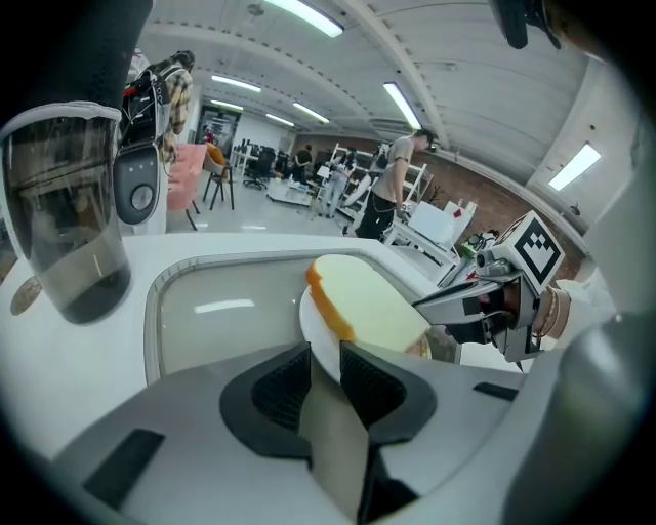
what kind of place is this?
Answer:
an indoor lab or workshop
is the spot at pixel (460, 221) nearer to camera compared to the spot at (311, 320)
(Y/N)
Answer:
N.
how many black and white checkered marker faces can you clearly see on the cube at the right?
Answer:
there's one checkered marker face clearly visible.
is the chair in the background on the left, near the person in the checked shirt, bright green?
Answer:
no, that chair is pink.
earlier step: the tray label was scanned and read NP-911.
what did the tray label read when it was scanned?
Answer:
the tray label read NP-911.
